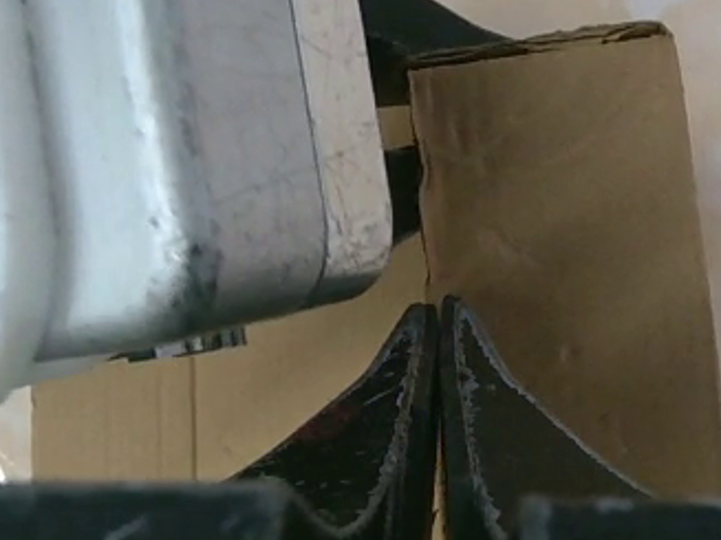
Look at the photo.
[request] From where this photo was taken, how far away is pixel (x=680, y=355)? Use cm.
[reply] ~14.6 centimetres.
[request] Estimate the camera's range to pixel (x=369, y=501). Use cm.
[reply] ~7.3 centimetres.
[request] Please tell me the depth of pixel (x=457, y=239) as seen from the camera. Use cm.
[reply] ~15.7 centimetres.
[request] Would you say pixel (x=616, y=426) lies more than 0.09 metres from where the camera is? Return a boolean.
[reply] True
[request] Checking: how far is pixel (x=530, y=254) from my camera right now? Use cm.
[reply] ~15.3 centimetres.
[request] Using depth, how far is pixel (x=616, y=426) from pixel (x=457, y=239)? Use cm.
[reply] ~4.3 centimetres.
